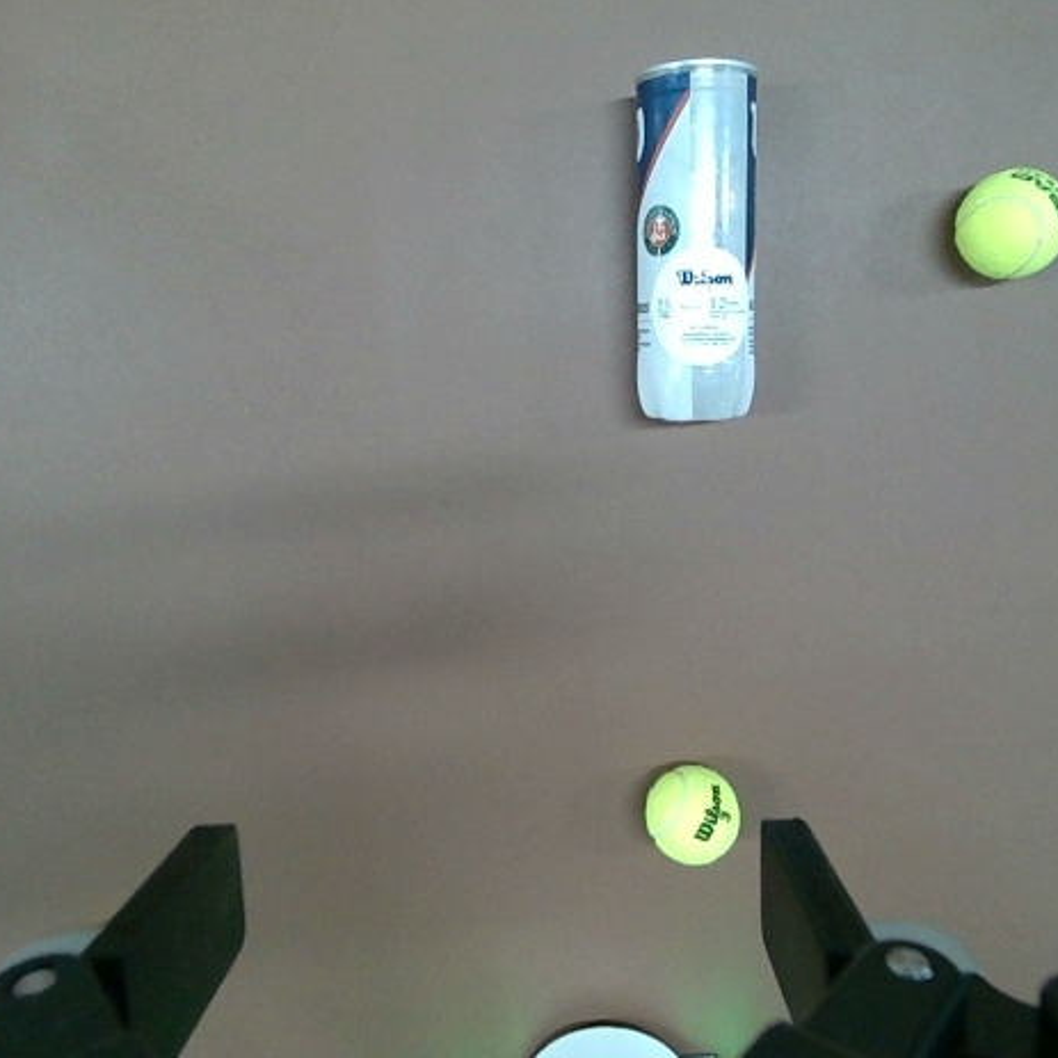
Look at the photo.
> The can — how long is it in millimetres? Roughly is fine. Answer in a sentence.
The estimate for the length of the can is 210 mm.
> Planning a pinch grasp on the can: how wide is it in millimetres? Roughly is fine. Answer in a sentence.
A grasp on the can requires a jaw opening of about 71 mm.
